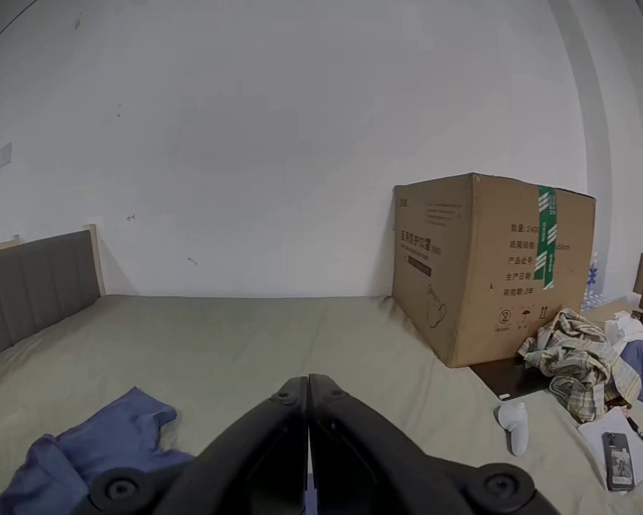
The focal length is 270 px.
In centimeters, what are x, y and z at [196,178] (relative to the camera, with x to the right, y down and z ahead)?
(-55.5, -35.7, 108.3)

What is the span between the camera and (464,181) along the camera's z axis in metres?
0.573

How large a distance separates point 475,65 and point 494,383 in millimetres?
1410

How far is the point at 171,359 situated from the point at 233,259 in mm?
592

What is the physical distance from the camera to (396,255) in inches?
45.48

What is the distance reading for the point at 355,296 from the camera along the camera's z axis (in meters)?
1.200

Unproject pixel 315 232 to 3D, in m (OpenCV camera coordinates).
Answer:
(-0.025, -0.106, 1.156)

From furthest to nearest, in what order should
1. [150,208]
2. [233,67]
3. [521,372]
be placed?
[150,208] → [233,67] → [521,372]

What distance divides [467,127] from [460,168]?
0.213 metres

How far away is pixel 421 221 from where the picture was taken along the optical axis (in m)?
0.869

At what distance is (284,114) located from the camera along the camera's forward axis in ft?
3.419

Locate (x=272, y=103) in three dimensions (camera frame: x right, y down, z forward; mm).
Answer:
(-209, -669, 1028)

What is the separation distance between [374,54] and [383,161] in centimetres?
52.3

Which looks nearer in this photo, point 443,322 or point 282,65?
point 443,322

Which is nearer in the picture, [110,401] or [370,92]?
[110,401]

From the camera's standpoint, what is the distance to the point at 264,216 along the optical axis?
1132 mm

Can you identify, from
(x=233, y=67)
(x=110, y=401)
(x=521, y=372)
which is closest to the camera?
(x=110, y=401)

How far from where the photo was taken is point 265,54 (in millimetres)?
974

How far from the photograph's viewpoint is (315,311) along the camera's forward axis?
102.2cm

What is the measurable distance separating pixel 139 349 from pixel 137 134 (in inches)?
39.80

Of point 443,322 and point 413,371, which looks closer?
point 413,371

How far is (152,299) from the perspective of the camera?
43.10 inches

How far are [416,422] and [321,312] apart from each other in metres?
0.609
